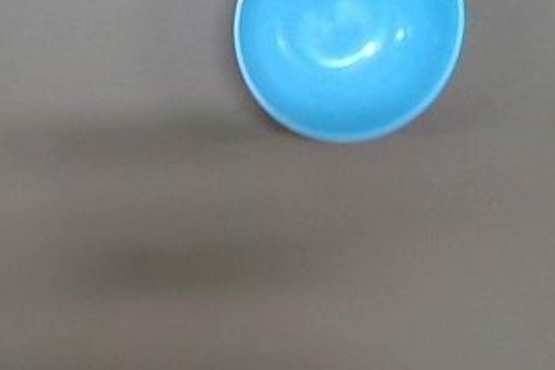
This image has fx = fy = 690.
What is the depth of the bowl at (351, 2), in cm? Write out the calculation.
Physical size ≈ 13.3 cm
Edge pixels: (235, 24), (463, 24)
Apparent size = 463 − 235 = 228 px
Distance from the camera = focal length × physical size / apparent size = 690 × 13.3 / 228 = 40.2 cm
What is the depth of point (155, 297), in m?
0.508
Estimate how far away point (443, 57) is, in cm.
40.9
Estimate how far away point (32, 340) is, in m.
0.519
